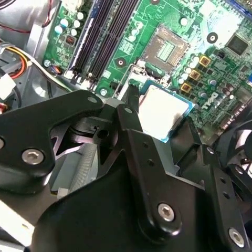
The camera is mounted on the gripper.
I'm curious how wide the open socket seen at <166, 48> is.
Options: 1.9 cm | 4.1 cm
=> 4.1 cm
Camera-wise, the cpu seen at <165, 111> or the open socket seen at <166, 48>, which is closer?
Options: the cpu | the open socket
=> the cpu
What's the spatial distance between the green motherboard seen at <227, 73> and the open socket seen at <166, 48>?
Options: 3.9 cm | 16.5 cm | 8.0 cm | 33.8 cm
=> 8.0 cm
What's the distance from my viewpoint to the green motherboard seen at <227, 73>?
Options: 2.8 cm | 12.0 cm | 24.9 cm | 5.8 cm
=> 24.9 cm
